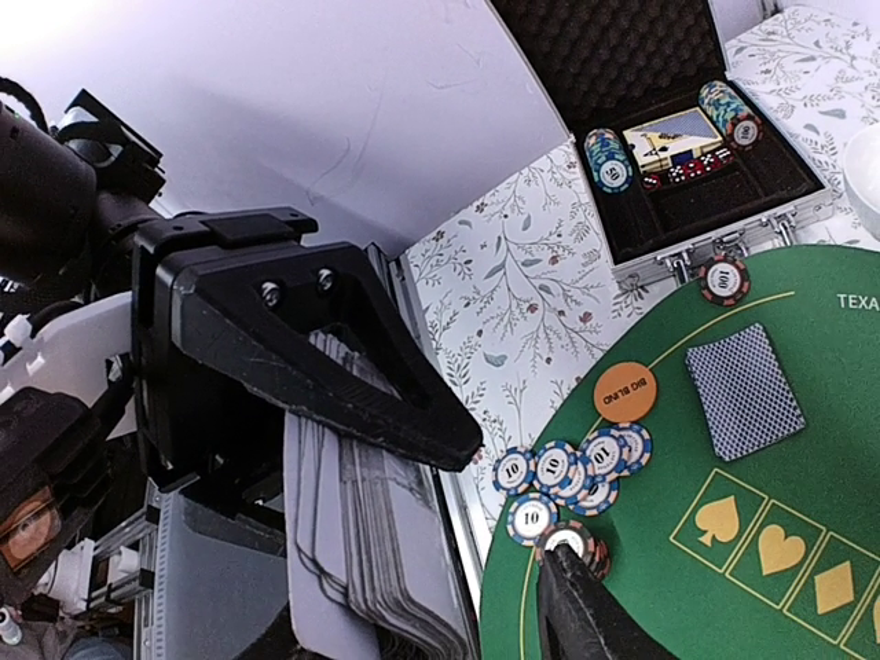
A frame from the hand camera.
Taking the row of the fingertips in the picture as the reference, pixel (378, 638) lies below it.
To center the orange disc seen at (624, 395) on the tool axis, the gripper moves 13.3 cm right and 9.5 cm down.
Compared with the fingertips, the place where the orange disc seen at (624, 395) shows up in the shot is higher.
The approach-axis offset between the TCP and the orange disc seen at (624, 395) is 20.9 cm.
